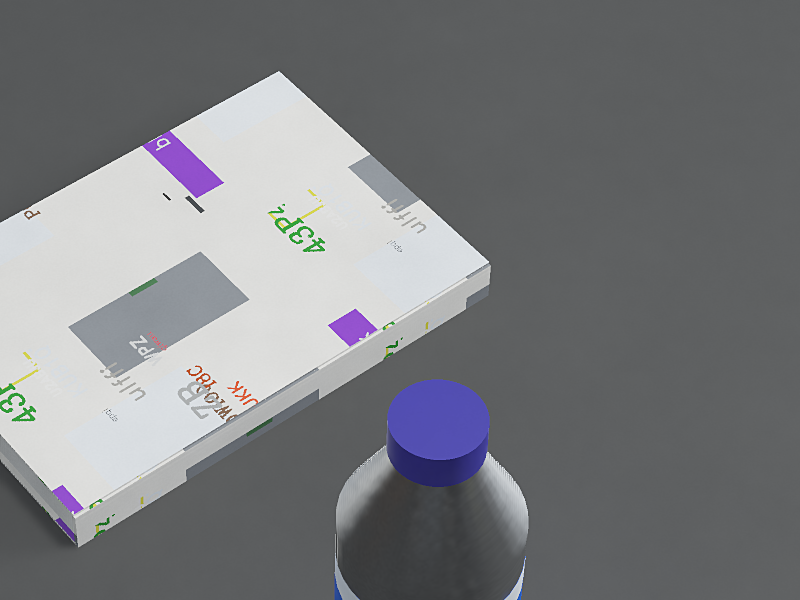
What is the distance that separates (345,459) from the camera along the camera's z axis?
983 millimetres

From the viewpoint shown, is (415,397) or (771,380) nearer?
(415,397)

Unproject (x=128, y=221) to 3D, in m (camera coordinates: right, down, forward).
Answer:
(-0.103, -0.030, 1.031)

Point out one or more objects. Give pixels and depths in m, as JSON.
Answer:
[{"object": "book", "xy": [207, 300], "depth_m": 1.006}]

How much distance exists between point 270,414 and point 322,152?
124 mm

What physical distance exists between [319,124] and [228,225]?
64 millimetres

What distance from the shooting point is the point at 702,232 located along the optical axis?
3.480 feet

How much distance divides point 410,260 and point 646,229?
3.97 inches

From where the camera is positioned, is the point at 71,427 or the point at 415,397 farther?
the point at 71,427

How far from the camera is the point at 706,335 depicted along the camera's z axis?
1.026m

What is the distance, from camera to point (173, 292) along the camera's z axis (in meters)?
1.008

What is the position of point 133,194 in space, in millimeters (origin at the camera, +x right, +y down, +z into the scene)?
(-102, -40, 1040)

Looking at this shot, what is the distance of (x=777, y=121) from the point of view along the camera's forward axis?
110.2 centimetres

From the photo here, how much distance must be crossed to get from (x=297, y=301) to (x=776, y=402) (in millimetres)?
182

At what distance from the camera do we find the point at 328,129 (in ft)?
3.497

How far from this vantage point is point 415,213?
3.405ft

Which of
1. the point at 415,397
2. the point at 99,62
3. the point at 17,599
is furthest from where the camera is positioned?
the point at 99,62

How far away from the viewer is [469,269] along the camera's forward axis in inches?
40.16
